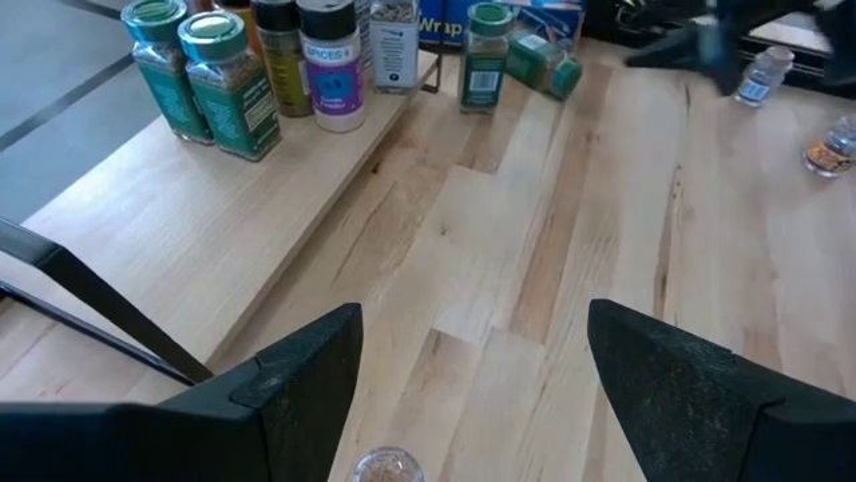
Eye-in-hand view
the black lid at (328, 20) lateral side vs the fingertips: left
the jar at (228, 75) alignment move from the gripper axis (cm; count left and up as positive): 15.8, 6.4
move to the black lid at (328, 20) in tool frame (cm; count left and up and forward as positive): 8.7, 10.3, 26.1
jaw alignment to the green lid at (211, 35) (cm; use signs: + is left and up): 16.2, 9.0
